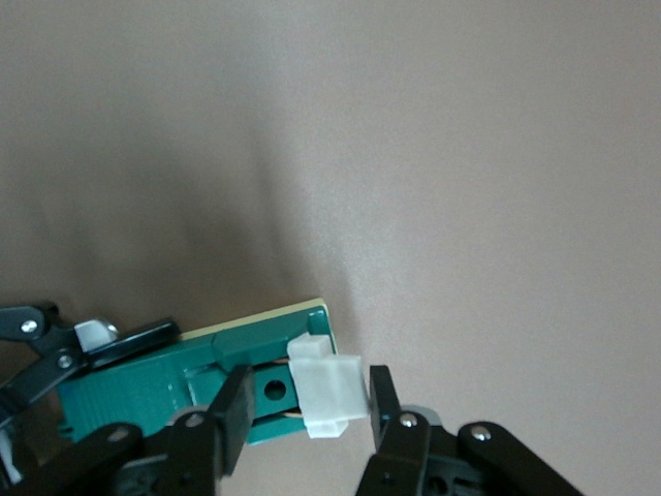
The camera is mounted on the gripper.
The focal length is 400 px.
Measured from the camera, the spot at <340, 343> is 8.3 in away.
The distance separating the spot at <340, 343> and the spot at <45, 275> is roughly 5.8 in.
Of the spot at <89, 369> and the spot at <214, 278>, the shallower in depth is the spot at <89, 369>.
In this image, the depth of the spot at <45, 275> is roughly 7.5 in.
